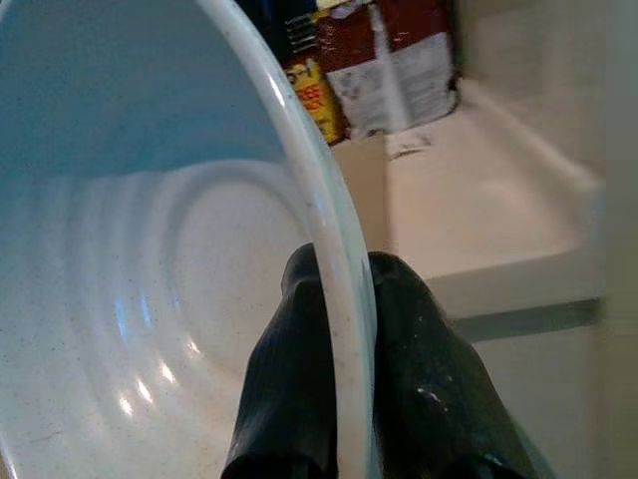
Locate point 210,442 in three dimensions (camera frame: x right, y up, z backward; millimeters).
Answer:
(-37, -72, -140)

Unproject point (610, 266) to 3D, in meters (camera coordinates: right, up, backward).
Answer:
(0.141, -0.015, -0.194)

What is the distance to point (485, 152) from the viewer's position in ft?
1.14

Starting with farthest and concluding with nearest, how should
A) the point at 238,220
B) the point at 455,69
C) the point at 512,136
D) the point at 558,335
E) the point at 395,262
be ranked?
the point at 455,69 → the point at 512,136 → the point at 558,335 → the point at 238,220 → the point at 395,262

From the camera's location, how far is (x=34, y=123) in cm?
12.5

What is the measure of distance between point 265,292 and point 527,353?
0.597ft

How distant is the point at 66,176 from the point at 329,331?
0.12m

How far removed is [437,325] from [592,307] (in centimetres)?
19.1

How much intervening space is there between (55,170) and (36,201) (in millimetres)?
14

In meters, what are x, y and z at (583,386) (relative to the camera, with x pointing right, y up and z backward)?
(0.158, -0.090, -0.239)

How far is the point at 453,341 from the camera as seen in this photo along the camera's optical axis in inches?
2.45

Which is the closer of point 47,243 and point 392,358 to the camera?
point 392,358

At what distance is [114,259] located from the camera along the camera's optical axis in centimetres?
15.3

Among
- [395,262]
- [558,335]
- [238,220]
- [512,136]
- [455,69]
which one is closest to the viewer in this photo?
[395,262]

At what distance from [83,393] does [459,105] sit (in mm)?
474

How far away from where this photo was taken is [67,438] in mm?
148

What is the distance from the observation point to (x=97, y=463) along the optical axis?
0.15m

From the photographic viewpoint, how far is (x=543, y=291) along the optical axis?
0.21m

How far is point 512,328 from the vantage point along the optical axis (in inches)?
8.76

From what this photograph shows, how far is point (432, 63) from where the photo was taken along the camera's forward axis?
0.47 metres

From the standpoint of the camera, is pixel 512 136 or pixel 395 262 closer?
pixel 395 262

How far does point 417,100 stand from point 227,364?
0.44 metres

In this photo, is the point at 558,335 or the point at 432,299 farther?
the point at 558,335
